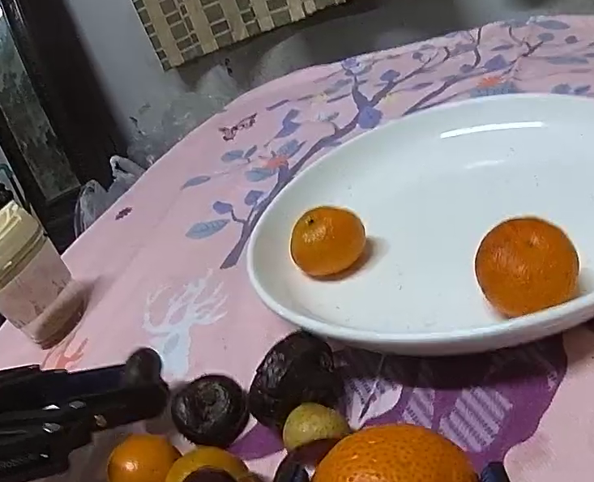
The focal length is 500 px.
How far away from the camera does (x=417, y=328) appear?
0.218m

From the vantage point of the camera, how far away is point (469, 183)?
31.0 centimetres

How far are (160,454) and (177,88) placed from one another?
149.8 cm

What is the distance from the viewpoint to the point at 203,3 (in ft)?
3.936

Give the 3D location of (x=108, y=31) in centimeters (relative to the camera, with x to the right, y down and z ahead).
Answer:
(-66.0, -73.0, 151.8)

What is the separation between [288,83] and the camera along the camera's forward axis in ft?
2.514

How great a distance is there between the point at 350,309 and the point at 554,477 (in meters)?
0.136

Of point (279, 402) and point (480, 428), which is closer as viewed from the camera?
point (480, 428)

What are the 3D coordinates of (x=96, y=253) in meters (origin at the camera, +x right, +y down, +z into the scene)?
(-0.229, 0.005, 0.537)

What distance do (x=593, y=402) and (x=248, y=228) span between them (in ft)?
0.992

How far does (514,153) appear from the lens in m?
0.314

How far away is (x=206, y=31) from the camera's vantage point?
1.232m

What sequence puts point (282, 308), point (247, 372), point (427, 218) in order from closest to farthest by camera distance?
point (282, 308), point (247, 372), point (427, 218)

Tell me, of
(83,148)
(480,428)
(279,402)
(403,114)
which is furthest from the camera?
(83,148)

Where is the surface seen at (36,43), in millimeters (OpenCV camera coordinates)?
(-880, -690, 1408)

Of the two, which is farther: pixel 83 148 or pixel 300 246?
pixel 83 148

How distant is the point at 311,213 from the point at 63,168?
167.0cm

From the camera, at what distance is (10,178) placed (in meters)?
1.932

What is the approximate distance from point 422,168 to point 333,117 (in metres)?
0.217

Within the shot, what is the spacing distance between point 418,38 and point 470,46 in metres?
0.583

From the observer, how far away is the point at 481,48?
0.551 m

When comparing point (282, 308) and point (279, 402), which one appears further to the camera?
point (282, 308)

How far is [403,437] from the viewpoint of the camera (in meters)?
0.105
